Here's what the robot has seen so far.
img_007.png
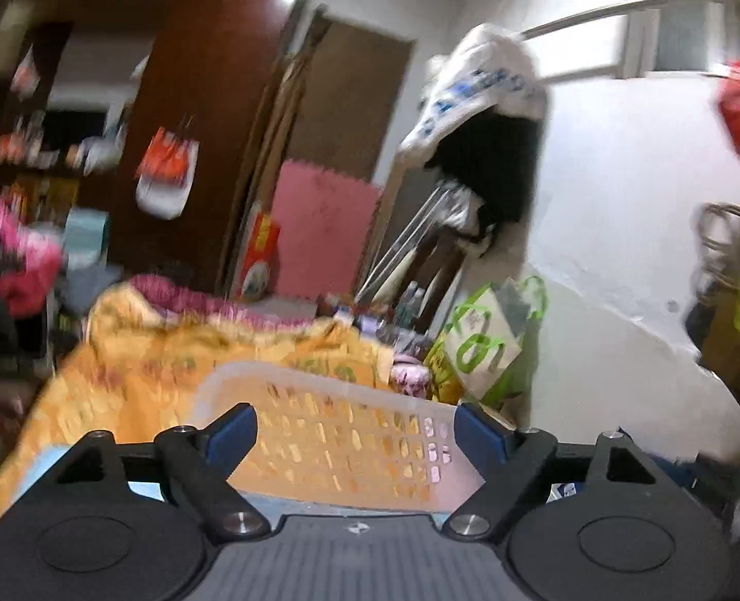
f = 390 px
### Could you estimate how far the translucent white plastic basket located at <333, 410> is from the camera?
319 millimetres.

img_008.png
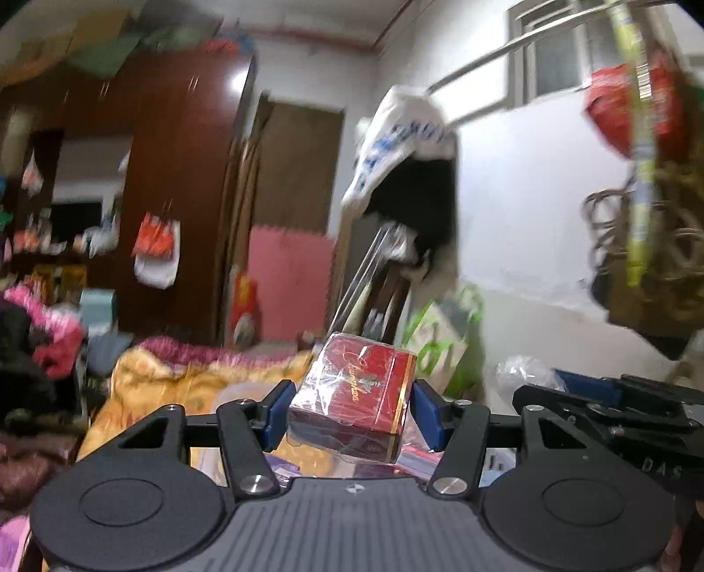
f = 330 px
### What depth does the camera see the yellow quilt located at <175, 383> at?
945 millimetres.

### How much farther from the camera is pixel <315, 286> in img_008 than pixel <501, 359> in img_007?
1851 millimetres.

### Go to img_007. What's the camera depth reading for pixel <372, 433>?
326 millimetres.

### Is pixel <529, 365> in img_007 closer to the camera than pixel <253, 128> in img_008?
Yes.

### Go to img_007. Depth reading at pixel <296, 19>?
2031 millimetres.

